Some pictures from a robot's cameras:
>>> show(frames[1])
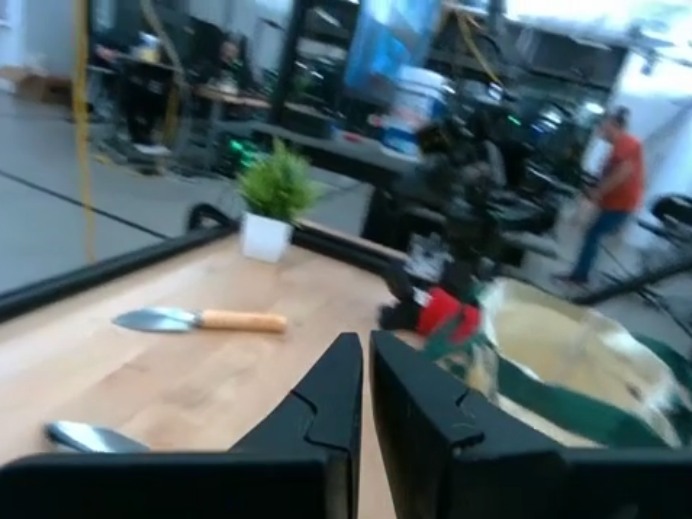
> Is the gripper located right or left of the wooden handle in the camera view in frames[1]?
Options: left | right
right
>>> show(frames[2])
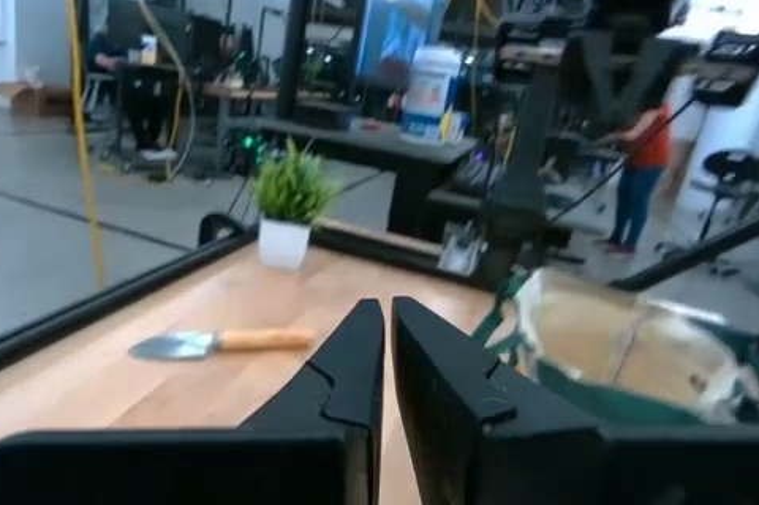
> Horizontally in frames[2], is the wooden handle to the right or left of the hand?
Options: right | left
left
